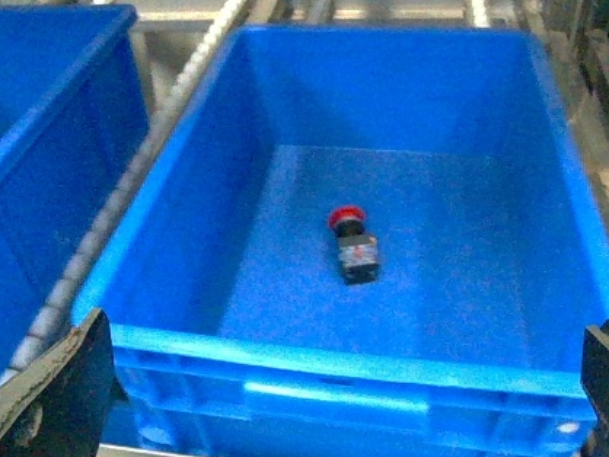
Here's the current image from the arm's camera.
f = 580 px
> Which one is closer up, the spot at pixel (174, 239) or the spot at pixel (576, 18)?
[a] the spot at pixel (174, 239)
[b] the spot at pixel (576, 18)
[a]
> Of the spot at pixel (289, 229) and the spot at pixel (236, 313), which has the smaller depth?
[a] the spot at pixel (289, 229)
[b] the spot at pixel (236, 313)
[b]
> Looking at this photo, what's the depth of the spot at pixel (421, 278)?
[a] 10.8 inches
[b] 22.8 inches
[b]
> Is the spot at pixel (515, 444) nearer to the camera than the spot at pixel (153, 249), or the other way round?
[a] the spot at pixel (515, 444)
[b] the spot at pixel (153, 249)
[a]
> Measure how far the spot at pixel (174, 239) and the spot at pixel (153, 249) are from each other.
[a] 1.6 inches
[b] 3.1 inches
[a]
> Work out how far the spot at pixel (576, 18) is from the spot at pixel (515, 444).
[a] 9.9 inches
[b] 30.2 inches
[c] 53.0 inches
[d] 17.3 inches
[b]
